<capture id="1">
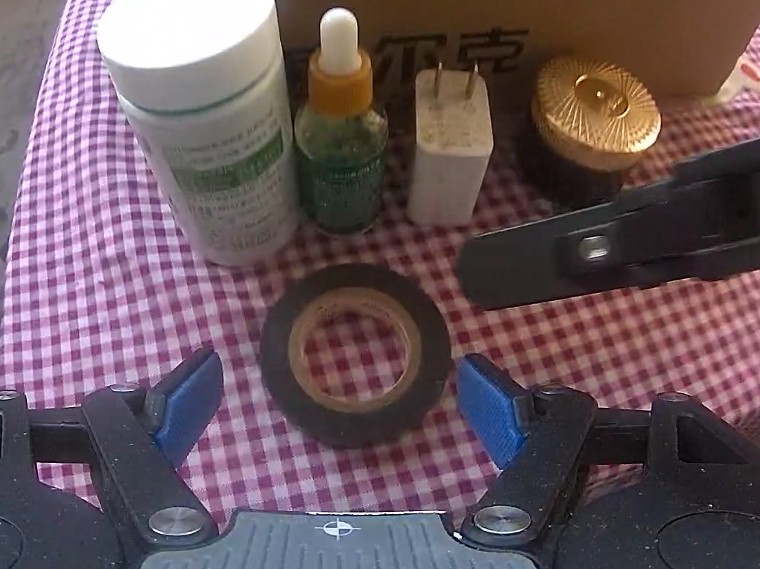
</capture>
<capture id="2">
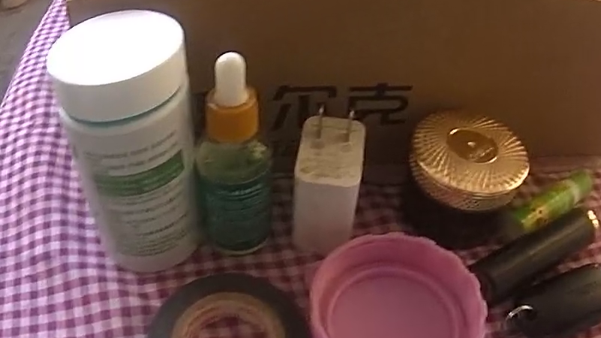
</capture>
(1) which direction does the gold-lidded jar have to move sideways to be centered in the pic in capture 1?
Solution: Left.
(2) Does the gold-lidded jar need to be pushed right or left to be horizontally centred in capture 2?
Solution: Left.
